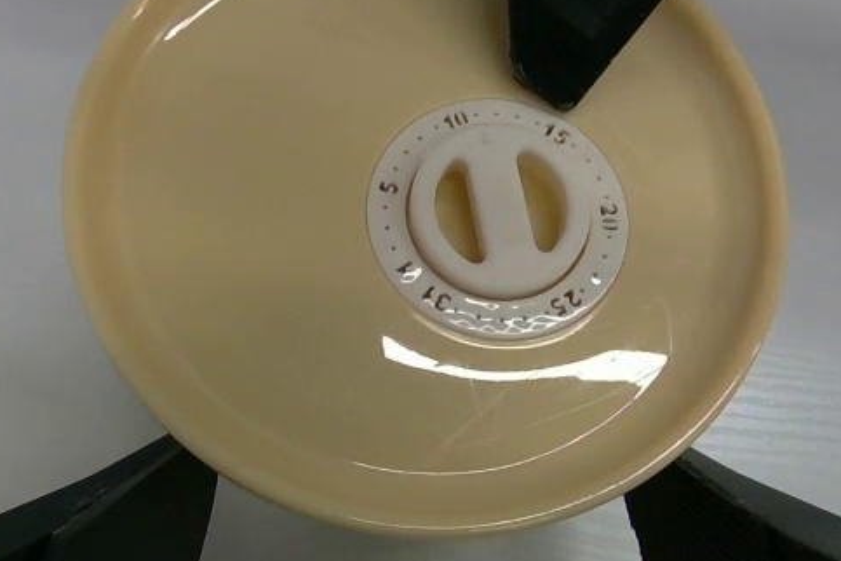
From where this photo was taken, how far away is the tan lid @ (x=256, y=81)? (Unit: cm) Estimated at 11.1 centimeters.
How far should the hand move laterally to line up with the tan lid? (Unit: cm) 2.6 centimeters to the left, roughly.
